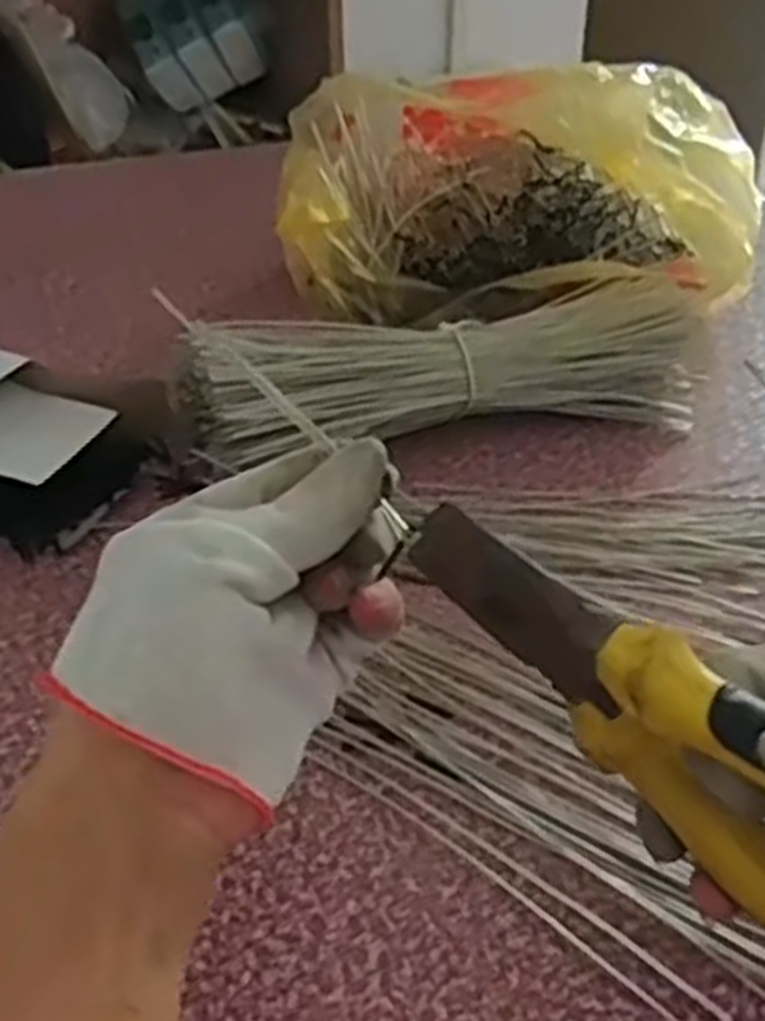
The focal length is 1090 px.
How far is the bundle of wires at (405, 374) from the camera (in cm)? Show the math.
Edge pixels: (173, 394), (702, 347)
Physical span ≈ 26.5 cm
Span in pixels = √((702 - 173)² + (394 - 347)²) = 531 px
Depth = focal length · physical span / span in pixels = 1090 · 26.5 / 531 = 54.4 cm
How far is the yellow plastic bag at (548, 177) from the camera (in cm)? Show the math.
Edge pixels: (276, 201), (757, 183)
Physical span ≈ 27.8 cm
Span in pixels = √((757 - 276)² + (201 - 183)²) = 481 px
Depth = focal length · physical span / span in pixels = 1090 · 27.8 / 481 = 63.0 cm
